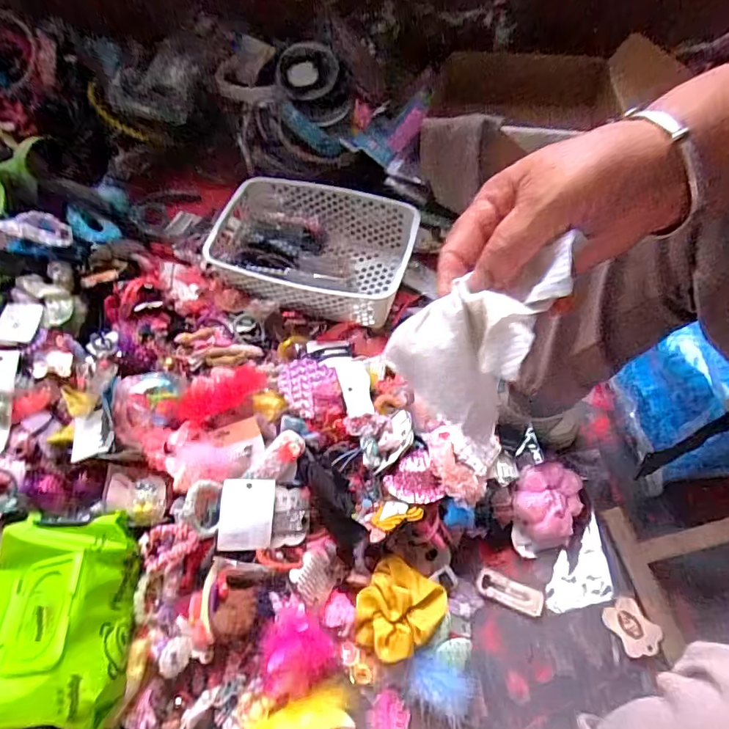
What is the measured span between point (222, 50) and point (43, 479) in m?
0.748

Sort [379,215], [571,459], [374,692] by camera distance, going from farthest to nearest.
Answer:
[379,215] > [571,459] > [374,692]

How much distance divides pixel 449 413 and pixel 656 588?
0.492m

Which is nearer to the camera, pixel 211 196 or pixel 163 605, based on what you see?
pixel 163 605

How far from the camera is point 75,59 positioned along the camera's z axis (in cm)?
88.1

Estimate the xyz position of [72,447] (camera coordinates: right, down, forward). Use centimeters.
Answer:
(-33.6, 9.6, 56.1)

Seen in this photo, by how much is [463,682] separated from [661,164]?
495 mm

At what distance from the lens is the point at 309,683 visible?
19.86 inches

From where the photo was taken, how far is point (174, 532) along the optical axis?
0.530m

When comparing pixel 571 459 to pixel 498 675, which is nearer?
pixel 498 675

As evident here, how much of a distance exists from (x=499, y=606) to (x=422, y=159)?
601mm

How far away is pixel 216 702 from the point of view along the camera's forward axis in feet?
1.597

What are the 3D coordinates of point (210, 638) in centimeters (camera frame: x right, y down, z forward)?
(-15.3, 27.2, 48.4)

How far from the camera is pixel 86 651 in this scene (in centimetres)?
44.2

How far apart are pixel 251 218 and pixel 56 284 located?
0.999 feet

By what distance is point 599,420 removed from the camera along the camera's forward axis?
71.8 centimetres

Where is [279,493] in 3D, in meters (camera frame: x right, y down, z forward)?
(-0.098, 0.149, 0.560)

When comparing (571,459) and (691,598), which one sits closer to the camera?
(691,598)

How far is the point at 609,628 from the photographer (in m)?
0.562

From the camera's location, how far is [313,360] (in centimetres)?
68.4

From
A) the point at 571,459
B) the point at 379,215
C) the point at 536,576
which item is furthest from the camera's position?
the point at 379,215

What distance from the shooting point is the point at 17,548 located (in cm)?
48.9

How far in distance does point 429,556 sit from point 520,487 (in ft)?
0.453
